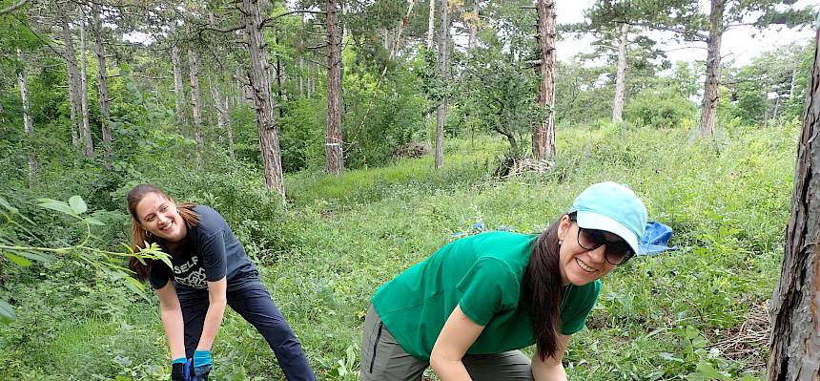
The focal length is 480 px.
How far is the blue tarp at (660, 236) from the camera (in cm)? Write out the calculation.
Opposite edges: (638, 247), (677, 247)
Physical size ~ 33.1 cm
Apparent size = 677 - 638 = 39 px
Depth = focal length * physical size / apparent size = 480 * 33.1 / 39 = 407.4 cm
